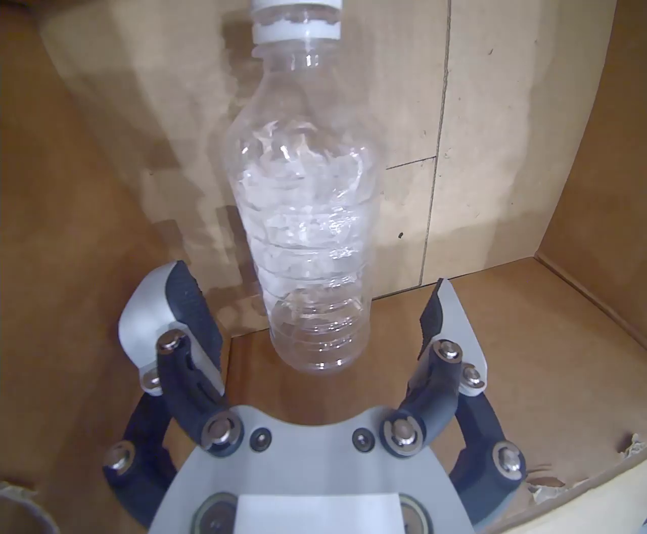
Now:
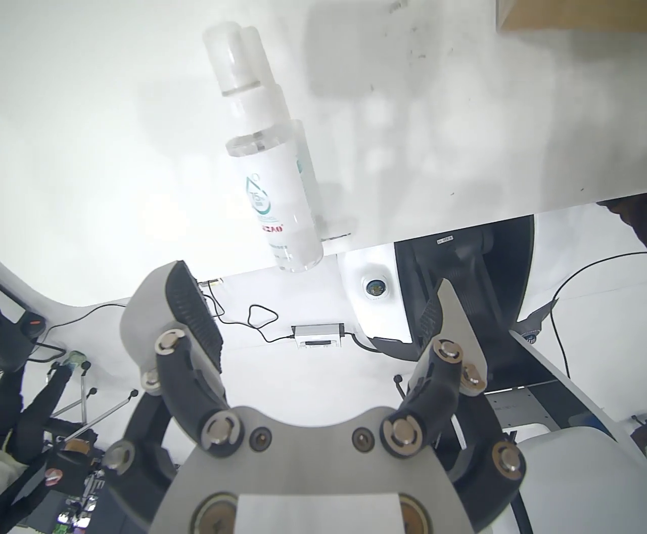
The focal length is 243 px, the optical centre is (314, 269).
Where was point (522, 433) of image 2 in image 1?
hidden
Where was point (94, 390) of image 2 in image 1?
out of view
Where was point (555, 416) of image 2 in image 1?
hidden
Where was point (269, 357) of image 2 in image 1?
hidden
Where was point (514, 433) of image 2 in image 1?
hidden
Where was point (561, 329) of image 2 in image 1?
hidden
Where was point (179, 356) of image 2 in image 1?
on the gripper
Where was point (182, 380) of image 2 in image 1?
on the gripper
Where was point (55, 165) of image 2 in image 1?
out of view
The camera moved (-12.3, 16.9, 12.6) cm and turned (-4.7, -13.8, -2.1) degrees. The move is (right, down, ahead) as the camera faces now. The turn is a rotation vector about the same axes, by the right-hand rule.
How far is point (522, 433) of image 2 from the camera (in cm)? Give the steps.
In image 1: hidden, so can't triangulate
Depth by eye ≈ 48.1 cm
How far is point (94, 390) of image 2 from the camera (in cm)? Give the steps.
In image 1: out of view, so can't triangulate
Depth by eye ≈ 192.7 cm
